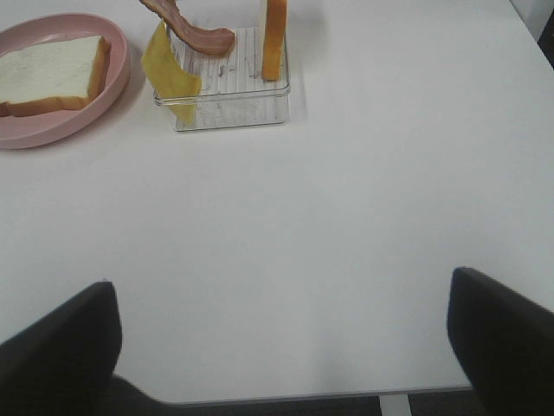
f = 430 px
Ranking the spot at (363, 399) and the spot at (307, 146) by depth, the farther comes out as the spot at (307, 146).
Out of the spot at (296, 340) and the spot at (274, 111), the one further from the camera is the spot at (274, 111).
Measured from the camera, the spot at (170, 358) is 31.8 centimeters away.
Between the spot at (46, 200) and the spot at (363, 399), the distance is 32.6 centimeters.
